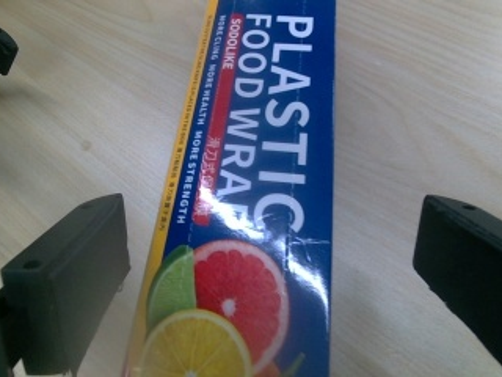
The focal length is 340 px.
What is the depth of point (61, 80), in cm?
20.1
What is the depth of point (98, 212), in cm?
8.1
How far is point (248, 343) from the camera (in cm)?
8.2
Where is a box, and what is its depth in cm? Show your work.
Location: (253, 195)
Opposite edges: (165, 186), (331, 190)
Size in the image = √((331 - 165)² + (190 - 186)²) = 166 px
True size ≈ 4.9 cm
Depth = focal length · true size / size in the image = 340 · 4.9 / 166 = 10.0 cm
